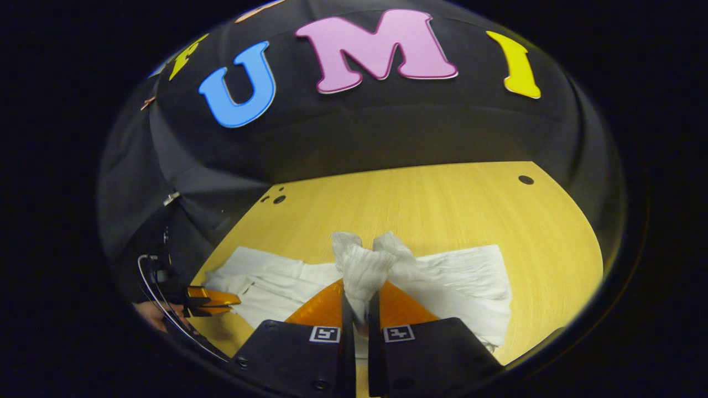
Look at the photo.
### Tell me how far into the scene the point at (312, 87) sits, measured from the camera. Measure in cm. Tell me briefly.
Maybe 35.4 cm.

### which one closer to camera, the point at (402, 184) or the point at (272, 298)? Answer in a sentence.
The point at (272, 298) is nearer the lens.

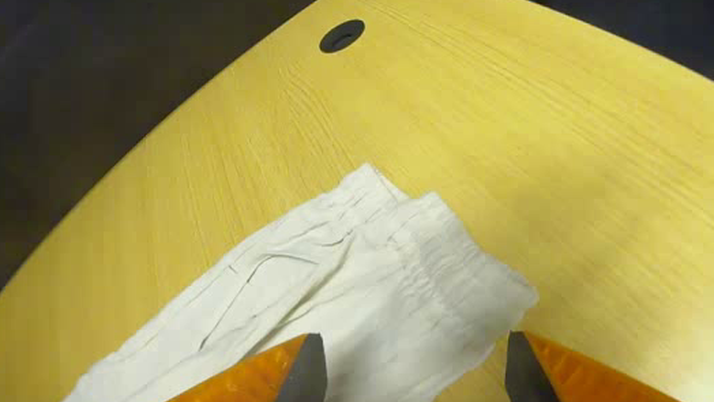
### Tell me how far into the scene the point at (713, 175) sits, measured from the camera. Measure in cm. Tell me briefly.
Maybe 16.2 cm.

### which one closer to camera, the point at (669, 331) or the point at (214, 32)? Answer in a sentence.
The point at (669, 331) is nearer the lens.

